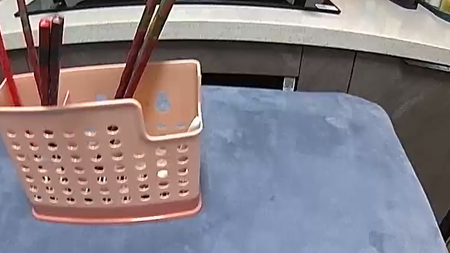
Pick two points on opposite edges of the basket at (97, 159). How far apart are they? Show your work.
Actual span: about 15.8 cm
Edge pixels: (93, 66), (103, 223)
Span in the image = sqrt((103 - 93)^2 + (223 - 66)^2) = 157 px
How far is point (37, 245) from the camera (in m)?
0.353
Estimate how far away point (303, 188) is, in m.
0.393
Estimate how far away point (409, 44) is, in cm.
60.6
